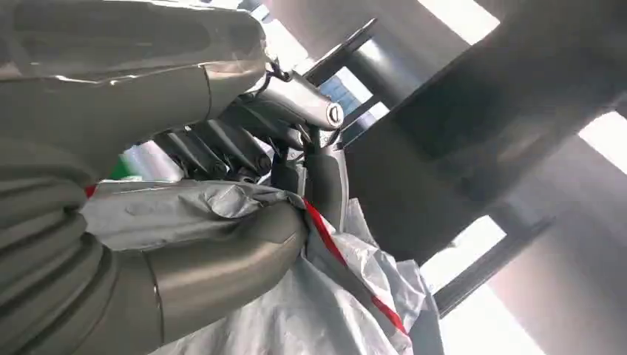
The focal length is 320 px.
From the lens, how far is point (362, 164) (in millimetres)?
360

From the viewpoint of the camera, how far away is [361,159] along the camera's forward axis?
1.187 ft

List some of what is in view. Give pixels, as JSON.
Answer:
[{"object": "grey parcel", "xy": [326, 311]}]
